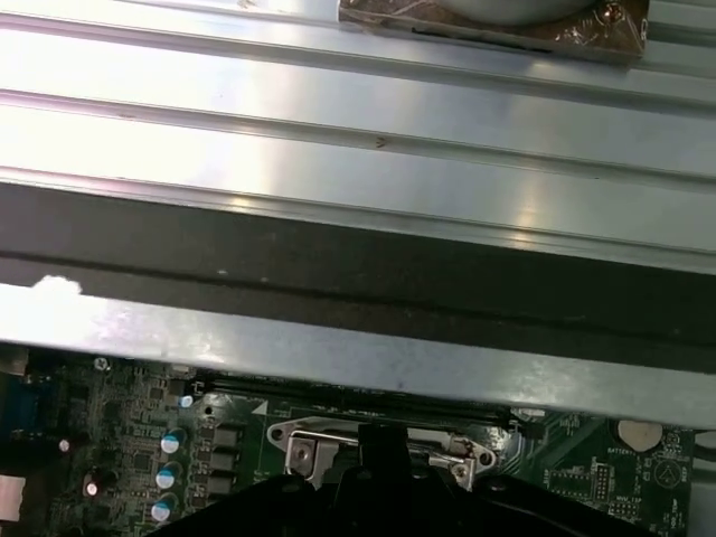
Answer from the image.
- what is distance of the surface at (631, 19) to the camera
Give it in m. A rough figure will do.
- Roughly 0.22 meters.
- distance from camera to the surface at (79, 383) in m? A rough figure will do.
- Roughly 0.20 meters.
- Which is nearer to us in this shot, the surface at (130, 19) or the surface at (18, 497)?
- The surface at (18, 497).
- What's the distance from my viewpoint to the surface at (427, 450) in m? A rough figure will do.
- Roughly 0.19 meters.
- How far do you reckon the surface at (420, 20) is from the surface at (631, 19) in m? A rough figure will do.
- Roughly 0.11 meters.
- distance from the surface at (660, 445) to the surface at (18, 497) in m? A rough figure will do.
- Roughly 0.27 meters.
- What distance separates the surface at (427, 450) from the surface at (79, 383) in m? A rough figure will do.
- Roughly 0.16 meters.
- I'd like the distance from the camera to the surface at (660, 445). Give it in m. A rough figure will do.
- Roughly 0.20 meters.
